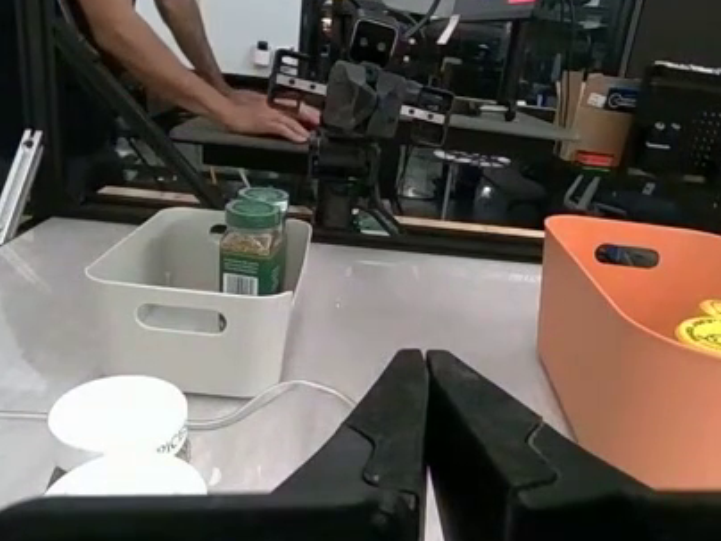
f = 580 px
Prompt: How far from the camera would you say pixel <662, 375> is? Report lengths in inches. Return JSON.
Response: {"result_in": 11.7}

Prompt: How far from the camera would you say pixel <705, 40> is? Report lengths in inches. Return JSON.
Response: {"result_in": 105.3}

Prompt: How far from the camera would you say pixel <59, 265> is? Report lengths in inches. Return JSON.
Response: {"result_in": 23.8}

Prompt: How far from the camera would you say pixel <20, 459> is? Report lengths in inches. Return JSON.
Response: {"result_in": 13.2}

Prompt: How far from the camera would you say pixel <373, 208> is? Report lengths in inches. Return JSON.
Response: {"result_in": 31.4}

